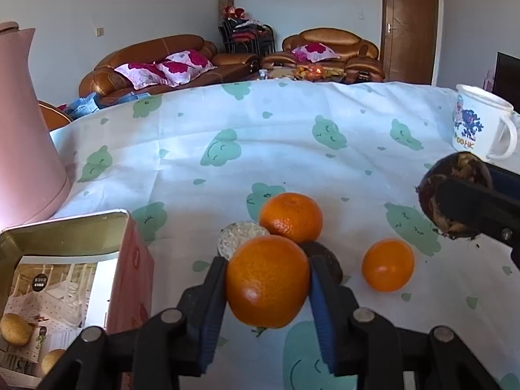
From where the picture was taken, the orange seen at x=269, y=269 is about 4 inches away.
